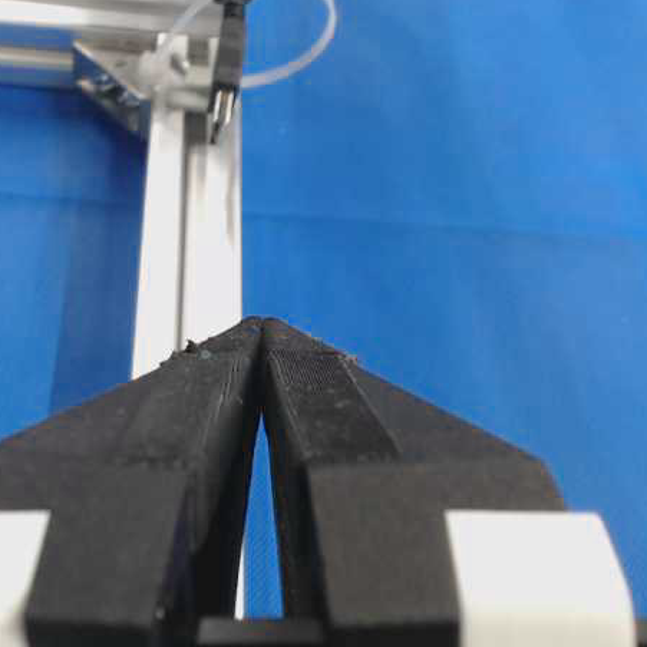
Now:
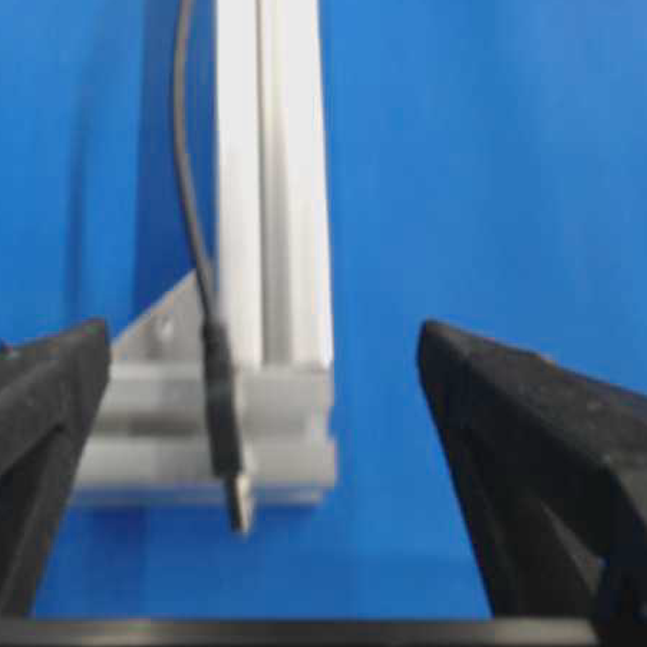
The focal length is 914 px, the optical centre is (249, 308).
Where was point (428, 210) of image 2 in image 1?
out of view
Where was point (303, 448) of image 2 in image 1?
out of view
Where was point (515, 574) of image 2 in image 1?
on the gripper
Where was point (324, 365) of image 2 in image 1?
out of view
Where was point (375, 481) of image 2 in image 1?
out of view
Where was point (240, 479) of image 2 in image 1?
out of view
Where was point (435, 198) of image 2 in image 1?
out of view
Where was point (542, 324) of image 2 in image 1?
out of view
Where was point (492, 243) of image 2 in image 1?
out of view
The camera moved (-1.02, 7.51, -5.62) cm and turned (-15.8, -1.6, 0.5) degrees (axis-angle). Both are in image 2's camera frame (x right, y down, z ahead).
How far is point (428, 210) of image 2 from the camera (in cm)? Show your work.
In image 1: out of view, so can't triangulate
Estimated depth ≈ 29.0 cm
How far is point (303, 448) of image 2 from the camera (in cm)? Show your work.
In image 1: out of view, so can't triangulate
Estimated depth ≈ 22.9 cm
